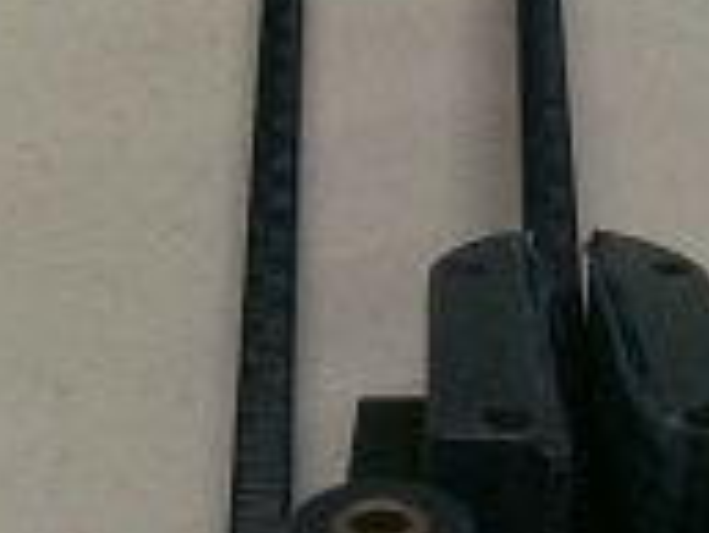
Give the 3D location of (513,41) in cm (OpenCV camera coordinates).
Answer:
(1.9, -2.6, 13.9)

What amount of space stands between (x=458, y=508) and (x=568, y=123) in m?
0.07

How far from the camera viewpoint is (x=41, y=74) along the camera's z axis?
0.14 metres

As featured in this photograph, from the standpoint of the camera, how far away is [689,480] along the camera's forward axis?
73 millimetres

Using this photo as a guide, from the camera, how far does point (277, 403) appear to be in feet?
0.38

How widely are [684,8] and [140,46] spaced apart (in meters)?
0.07

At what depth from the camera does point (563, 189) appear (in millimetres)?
120

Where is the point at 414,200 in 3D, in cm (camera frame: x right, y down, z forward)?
(0.7, -0.7, 12.8)

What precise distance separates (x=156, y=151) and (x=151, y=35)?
17mm

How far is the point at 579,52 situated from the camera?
0.14m

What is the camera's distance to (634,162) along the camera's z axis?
0.13m

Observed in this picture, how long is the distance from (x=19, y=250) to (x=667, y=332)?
0.07 metres

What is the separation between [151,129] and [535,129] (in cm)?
4.2

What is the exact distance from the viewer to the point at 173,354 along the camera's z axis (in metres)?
0.12

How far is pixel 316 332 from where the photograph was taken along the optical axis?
4.71 inches

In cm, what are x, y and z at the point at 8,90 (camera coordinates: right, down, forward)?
(-3.8, -2.0, 13.6)

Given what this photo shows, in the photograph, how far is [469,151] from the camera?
0.430 feet
